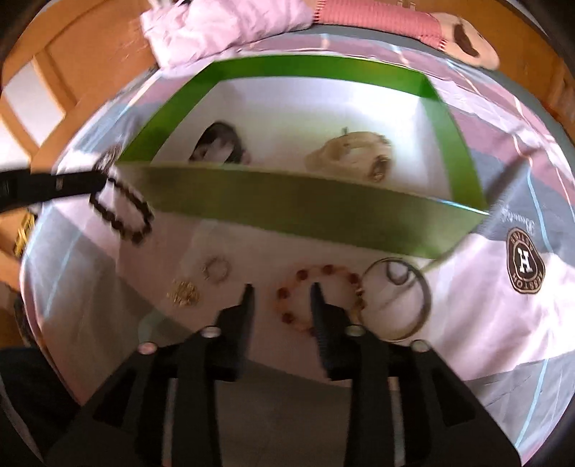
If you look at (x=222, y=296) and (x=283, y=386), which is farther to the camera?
(x=222, y=296)

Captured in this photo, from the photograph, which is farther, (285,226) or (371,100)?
(371,100)

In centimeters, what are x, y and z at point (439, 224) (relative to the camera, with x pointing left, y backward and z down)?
(-9.4, -11.0, -0.6)

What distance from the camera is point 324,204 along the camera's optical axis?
0.420 ft

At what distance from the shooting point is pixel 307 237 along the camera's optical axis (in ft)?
0.57

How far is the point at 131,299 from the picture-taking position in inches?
6.43

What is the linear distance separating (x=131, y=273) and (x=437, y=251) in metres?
0.27

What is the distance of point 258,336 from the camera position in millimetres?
144

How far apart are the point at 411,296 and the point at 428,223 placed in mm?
61

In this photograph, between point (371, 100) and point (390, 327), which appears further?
point (371, 100)

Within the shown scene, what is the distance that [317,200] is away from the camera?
4.95 inches

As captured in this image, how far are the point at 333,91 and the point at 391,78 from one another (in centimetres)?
8.0

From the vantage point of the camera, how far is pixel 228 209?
163 millimetres

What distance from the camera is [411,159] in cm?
20.0

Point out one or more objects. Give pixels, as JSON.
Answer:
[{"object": "amber bead bracelet", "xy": [302, 274]}, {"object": "small silver ring", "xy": [217, 269]}, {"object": "silver bangle", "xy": [399, 298]}]

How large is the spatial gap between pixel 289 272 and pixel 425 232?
10.0cm

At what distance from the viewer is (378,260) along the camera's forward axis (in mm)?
158

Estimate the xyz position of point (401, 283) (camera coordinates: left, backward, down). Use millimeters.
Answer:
(-89, -148, 37)
